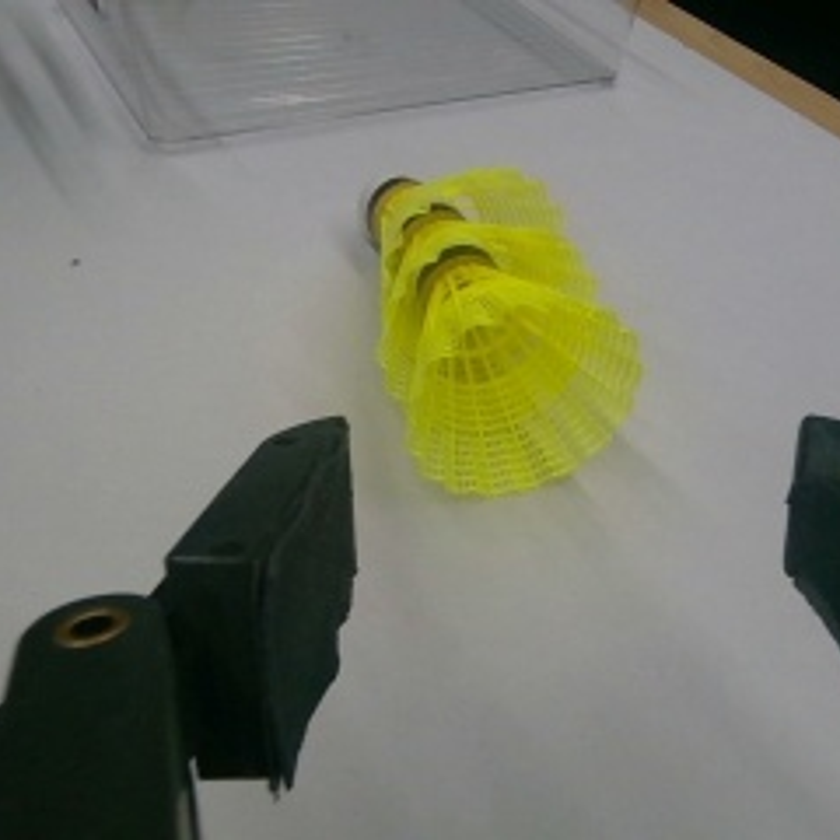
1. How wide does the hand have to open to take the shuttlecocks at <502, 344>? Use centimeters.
6.8 centimeters
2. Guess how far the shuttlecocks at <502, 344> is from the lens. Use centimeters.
21.8 centimeters
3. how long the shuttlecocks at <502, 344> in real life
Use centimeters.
9.7 centimeters
